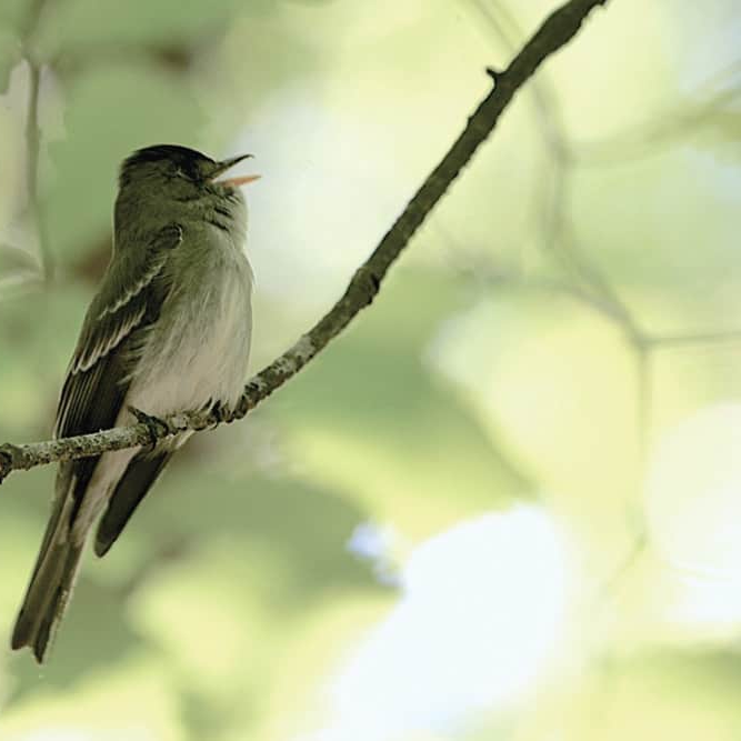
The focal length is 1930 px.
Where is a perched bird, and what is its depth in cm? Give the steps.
Position in the image: (146, 353)
Opposite edges: (39, 660), (212, 162)
Span in the image = √((212 − 39)² + (660 − 162)²) = 527 px
Real span ≈ 13.5 cm
Distance = focal length × real span ÷ span in the image = 1930 × 13.5 ÷ 527 = 49.4 cm
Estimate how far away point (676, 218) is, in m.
0.531
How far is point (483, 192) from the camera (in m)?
0.549
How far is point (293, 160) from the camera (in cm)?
53.9
